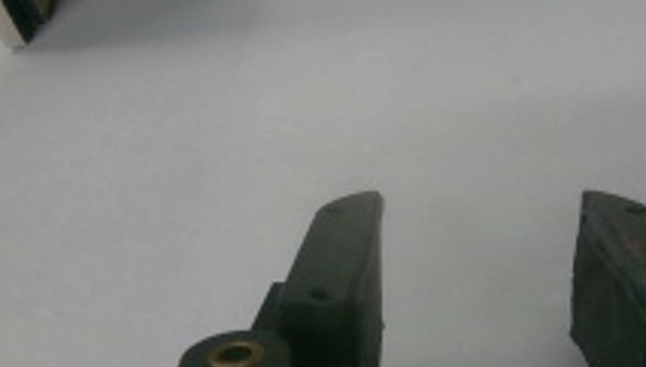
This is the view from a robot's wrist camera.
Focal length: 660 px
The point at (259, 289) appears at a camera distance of 15.4 cm.
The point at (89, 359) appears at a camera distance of 16.5 cm.
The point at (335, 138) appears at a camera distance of 17.1 cm.
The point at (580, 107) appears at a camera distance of 14.3 cm.
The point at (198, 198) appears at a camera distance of 18.0 cm.
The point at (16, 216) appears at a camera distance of 20.9 cm.
